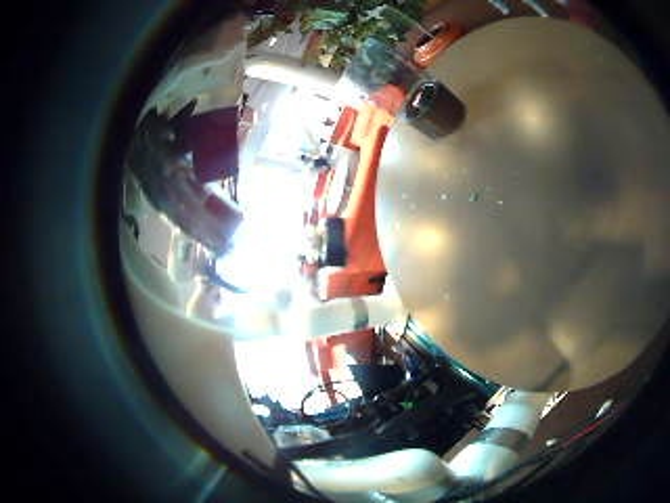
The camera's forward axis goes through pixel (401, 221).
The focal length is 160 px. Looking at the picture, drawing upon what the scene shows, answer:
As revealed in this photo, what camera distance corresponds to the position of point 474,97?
0.901 feet

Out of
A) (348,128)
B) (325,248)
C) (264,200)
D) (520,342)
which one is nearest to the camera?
(520,342)

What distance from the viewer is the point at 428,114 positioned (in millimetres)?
266

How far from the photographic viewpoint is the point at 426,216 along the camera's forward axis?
349 mm

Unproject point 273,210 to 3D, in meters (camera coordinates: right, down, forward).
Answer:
(-3.988, -0.338, 3.978)

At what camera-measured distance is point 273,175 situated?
3815mm

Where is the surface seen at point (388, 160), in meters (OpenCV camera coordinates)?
(-0.048, -0.212, 0.521)

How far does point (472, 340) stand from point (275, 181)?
5.627 m

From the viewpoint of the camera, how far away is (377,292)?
5.844 feet

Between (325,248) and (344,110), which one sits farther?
(344,110)

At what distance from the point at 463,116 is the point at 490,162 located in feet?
0.465

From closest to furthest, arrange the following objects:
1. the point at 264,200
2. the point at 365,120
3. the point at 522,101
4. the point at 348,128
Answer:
1. the point at 522,101
2. the point at 365,120
3. the point at 348,128
4. the point at 264,200

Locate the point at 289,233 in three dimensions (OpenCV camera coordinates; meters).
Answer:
(-3.549, 0.383, 4.292)

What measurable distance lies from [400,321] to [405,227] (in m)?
0.301

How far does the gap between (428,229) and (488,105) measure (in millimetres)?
294

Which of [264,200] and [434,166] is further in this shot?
[264,200]

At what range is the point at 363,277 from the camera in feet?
5.174

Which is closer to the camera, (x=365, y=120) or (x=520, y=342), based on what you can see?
(x=520, y=342)

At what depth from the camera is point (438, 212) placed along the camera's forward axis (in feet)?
1.056

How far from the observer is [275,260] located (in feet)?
12.748

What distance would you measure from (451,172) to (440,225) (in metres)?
0.111

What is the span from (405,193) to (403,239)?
12.4 cm

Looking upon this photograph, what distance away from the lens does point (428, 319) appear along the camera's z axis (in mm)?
293
